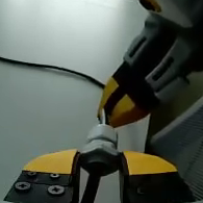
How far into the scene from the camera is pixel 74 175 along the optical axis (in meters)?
0.09

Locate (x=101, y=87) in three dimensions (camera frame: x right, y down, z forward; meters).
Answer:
(0.000, -0.029, 0.434)

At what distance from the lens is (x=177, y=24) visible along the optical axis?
0.566 feet

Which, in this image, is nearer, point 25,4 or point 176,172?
point 176,172

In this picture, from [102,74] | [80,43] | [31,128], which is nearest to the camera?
[31,128]

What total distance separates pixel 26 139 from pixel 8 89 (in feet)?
0.38

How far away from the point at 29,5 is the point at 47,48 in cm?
29.6

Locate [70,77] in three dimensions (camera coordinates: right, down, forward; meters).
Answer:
(-0.063, -0.047, 0.438)

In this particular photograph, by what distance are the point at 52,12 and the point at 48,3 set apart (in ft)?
0.26

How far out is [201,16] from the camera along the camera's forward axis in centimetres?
15.1

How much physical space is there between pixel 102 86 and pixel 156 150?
0.17 m

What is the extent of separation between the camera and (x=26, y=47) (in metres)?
0.49

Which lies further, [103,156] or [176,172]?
[103,156]

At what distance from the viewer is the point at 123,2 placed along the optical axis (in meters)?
0.86

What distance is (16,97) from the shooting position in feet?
1.21

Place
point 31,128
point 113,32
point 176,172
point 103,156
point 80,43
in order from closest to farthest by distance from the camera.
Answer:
point 176,172, point 103,156, point 31,128, point 80,43, point 113,32

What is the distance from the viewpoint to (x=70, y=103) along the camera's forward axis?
0.39 meters

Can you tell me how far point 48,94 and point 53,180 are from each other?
0.32 m

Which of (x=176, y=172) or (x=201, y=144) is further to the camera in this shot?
(x=201, y=144)

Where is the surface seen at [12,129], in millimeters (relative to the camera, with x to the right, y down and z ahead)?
(-135, 48, 320)

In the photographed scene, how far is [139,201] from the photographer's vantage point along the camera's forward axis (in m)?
0.07

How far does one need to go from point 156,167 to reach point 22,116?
11.37 inches

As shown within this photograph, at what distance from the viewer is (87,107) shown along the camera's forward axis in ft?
1.27
